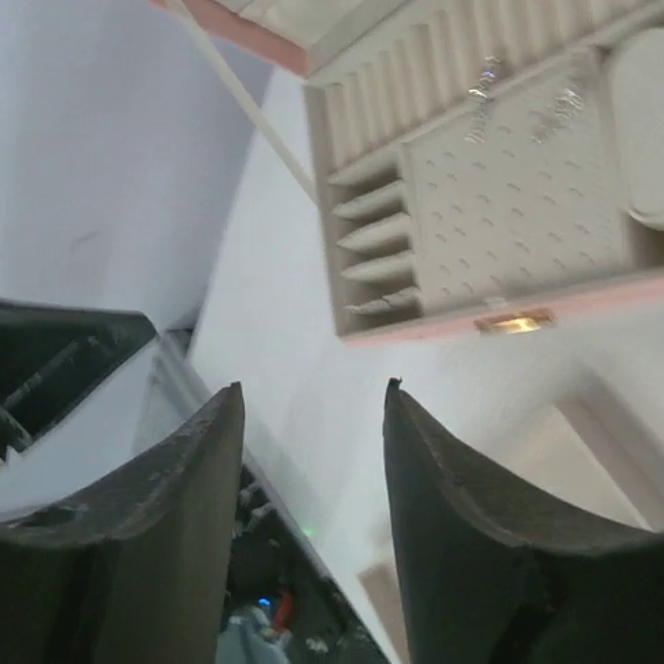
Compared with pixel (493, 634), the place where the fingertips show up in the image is higher.
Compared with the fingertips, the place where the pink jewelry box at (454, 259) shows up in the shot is higher.
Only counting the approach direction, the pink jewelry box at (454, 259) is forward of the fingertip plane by 13.6 cm.
